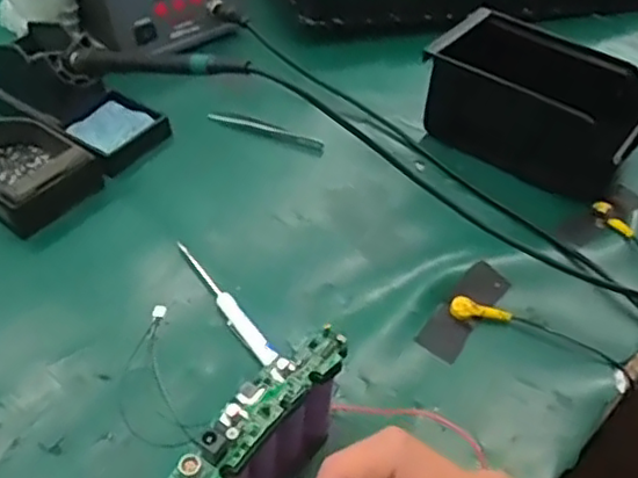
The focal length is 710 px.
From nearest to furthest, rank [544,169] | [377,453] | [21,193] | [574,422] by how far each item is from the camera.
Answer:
[377,453] < [574,422] < [21,193] < [544,169]

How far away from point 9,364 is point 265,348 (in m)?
0.158

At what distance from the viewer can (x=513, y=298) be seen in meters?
0.493

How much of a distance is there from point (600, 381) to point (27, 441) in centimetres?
35.1

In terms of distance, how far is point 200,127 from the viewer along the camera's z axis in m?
0.617

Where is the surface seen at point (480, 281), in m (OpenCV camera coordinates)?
(0.115, 0.030, 0.504)

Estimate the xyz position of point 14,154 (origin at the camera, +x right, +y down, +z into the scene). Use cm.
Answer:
(-24.5, -6.8, 57.3)

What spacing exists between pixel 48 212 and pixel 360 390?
0.262m

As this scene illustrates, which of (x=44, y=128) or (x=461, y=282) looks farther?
(x=44, y=128)

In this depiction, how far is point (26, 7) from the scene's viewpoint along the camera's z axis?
661 millimetres

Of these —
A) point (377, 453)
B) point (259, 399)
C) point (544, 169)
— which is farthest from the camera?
point (544, 169)

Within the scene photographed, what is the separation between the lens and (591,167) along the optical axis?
1.741 feet

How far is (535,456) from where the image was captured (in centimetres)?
41.3

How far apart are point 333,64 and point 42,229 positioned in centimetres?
31.2

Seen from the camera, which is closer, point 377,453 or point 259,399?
point 377,453

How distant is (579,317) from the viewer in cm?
47.3

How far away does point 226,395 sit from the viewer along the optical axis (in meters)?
0.435

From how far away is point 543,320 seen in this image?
0.478m

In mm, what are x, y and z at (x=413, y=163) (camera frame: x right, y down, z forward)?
(78, -62, 582)

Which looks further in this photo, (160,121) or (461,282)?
(160,121)

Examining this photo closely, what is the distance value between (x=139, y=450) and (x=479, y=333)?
0.228 metres

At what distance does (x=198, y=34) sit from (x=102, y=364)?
37.2cm

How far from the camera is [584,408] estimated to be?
436mm
